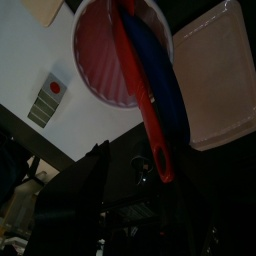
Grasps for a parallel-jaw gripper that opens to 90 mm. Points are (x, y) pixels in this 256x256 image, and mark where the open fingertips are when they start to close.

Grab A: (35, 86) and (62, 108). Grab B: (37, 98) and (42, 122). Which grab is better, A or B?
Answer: A

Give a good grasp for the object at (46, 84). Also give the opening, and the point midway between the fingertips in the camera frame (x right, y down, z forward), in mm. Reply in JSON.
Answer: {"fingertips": [[34, 87], [61, 109]], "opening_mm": 58, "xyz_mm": [-162, -44, 314]}

